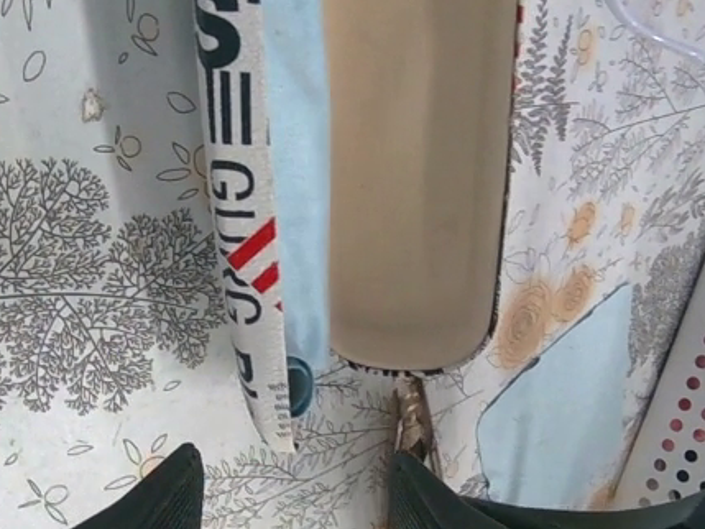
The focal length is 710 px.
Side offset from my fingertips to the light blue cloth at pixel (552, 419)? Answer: Right by 13.9 cm
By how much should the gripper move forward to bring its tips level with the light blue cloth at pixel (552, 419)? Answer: 15.0 cm
